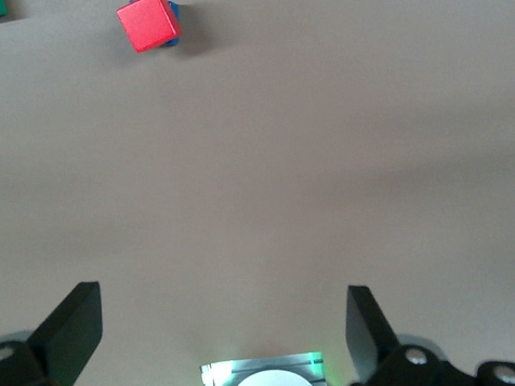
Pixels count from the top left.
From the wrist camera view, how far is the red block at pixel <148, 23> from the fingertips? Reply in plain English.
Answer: It's 13.7 inches.
